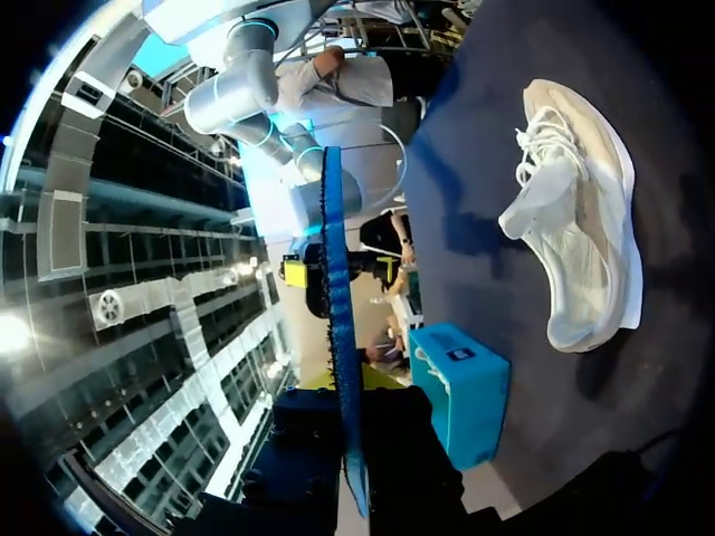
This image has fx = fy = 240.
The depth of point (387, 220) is 70 inches.
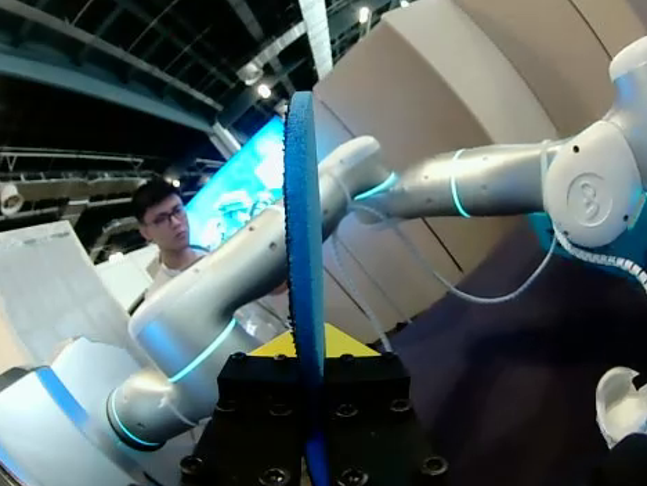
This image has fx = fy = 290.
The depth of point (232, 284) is 14 inches.
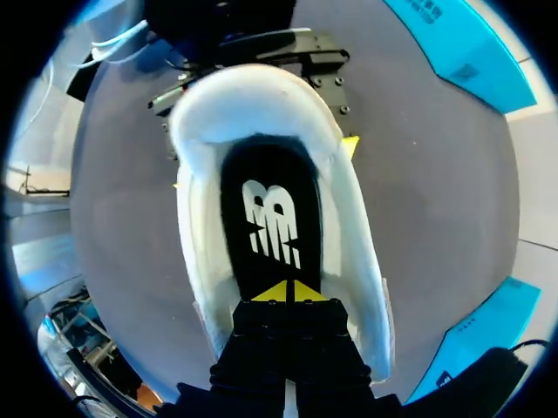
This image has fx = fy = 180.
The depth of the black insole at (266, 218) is 4 inches.
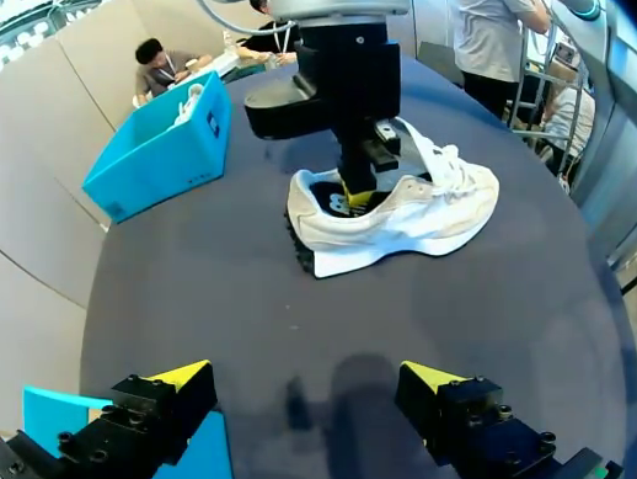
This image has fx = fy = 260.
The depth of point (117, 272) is 15 inches.
